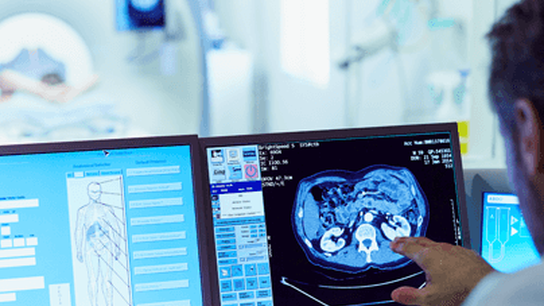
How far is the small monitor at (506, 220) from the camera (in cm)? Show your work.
Endpoints: (473, 169), (513, 272)
Real span ≈ 23.7 cm
Span in the image = sqrt((513 - 473)^2 + (272 - 169)^2) = 110 px
Focal length ≈ 620 px
Distance from the camera = focal length * real span / span in the image = 620 * 23.7 / 110 = 133.6 cm
